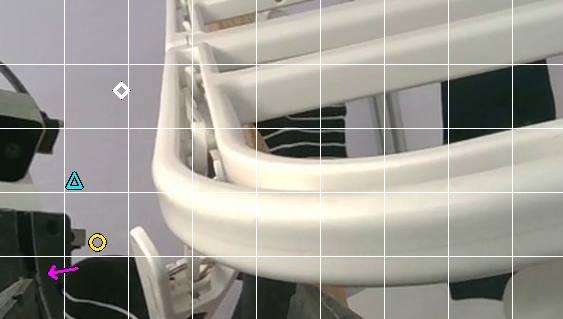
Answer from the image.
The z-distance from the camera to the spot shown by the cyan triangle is 0.77m.
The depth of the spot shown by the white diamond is 0.79m.
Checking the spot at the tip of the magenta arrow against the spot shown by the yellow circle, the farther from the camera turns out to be the spot shown by the yellow circle.
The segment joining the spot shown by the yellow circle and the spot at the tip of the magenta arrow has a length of 0.56m.
